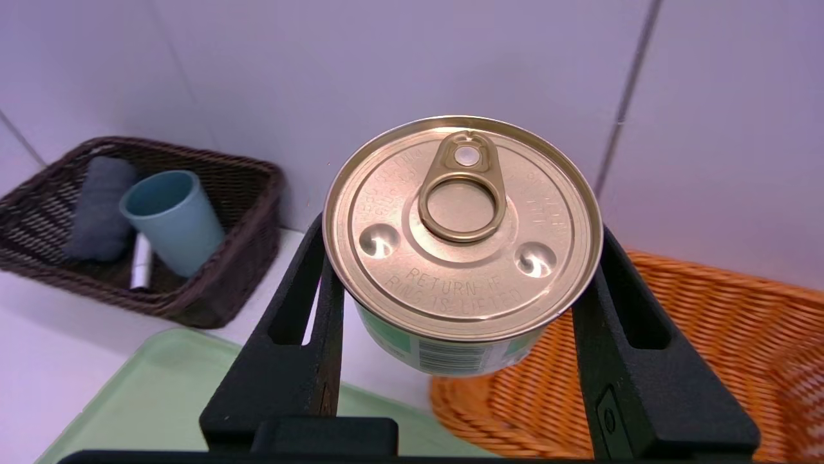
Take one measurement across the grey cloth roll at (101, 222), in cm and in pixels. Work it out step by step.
Physical span ≈ 12.7 cm
Edges: (94, 261), (113, 158)
Span in pixels = √((113 − 94)² + (261 − 158)²) = 105 px
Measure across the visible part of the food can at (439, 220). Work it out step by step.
Physical span ≈ 6.6 cm
Edges: (359, 149), (551, 321)
Span in pixels = √((551 − 359)² + (321 − 149)²) = 258 px
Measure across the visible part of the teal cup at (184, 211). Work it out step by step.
Physical span ≈ 7.4 cm
Edges: (149, 242), (206, 194)
Span in pixels = √((206 − 149)² + (242 − 194)²) = 75 px
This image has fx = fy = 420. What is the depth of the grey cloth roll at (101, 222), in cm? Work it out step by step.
Depth = focal length × physical span ÷ span in pixels = 420 × 12.7 ÷ 105 = 50.8 cm
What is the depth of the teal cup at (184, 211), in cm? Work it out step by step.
Depth = focal length × physical span ÷ span in pixels = 420 × 7.4 ÷ 75 = 41.4 cm
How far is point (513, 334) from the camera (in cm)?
8.8
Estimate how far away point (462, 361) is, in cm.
9.8
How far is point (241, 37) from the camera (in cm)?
37.2
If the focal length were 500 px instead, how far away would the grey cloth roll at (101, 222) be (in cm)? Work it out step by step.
Depth = focal length × physical span ÷ span in pixels = 500 × 12.7 ÷ 105 = 60.5 cm
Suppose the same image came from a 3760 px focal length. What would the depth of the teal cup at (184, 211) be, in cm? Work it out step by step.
Depth = focal length × physical span ÷ span in pixels = 3760 × 7.4 ÷ 75 = 371.0 cm
